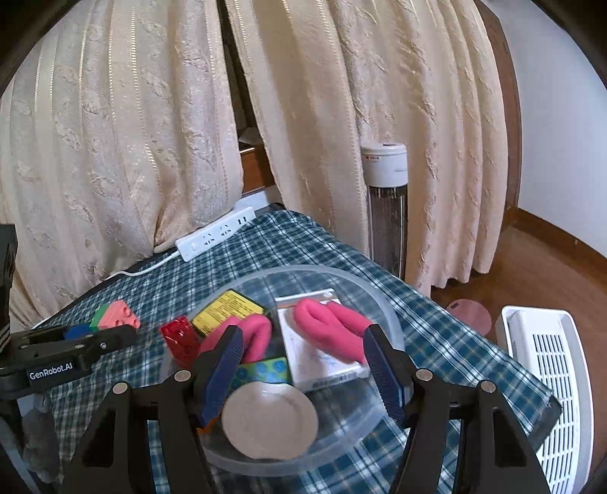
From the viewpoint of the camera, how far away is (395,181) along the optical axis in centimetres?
50.7

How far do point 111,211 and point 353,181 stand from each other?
0.528 metres

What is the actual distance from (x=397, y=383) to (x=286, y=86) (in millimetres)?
577

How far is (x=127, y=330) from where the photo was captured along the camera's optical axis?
0.145 m

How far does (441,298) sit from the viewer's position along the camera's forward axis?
1108 millimetres

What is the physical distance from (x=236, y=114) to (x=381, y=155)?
0.418 m

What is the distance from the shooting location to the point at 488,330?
34.12 inches

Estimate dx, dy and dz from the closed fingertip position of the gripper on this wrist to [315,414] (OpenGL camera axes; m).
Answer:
(0.006, -0.068, -0.014)

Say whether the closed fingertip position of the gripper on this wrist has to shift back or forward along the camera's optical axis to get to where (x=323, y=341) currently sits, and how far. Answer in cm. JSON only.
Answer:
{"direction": "forward", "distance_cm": 4.2}

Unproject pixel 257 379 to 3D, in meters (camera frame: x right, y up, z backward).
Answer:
(-0.037, -0.087, -0.165)

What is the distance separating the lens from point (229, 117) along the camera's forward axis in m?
0.375

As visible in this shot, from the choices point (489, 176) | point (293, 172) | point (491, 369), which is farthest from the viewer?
point (489, 176)

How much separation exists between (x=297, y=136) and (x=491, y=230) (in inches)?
44.19

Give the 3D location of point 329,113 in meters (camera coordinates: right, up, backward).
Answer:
(0.050, 0.314, -0.402)

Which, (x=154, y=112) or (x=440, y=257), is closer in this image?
(x=154, y=112)

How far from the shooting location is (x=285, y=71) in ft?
1.278

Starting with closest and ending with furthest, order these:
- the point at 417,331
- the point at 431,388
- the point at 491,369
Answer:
the point at 431,388 < the point at 491,369 < the point at 417,331

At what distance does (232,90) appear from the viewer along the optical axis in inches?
19.74

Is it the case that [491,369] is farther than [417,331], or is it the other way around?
[417,331]

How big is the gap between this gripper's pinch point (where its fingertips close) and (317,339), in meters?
0.051

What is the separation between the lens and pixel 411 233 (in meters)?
0.810

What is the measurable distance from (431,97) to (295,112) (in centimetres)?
42.7

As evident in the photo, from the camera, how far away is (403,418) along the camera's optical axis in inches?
2.40

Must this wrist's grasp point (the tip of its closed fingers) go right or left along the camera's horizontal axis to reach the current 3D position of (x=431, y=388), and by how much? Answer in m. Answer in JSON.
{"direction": "right", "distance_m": 0.042}

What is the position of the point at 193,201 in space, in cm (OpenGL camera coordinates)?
(-20.9, 12.2, -39.0)

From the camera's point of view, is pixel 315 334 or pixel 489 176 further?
pixel 489 176

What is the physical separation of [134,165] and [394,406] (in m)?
0.552
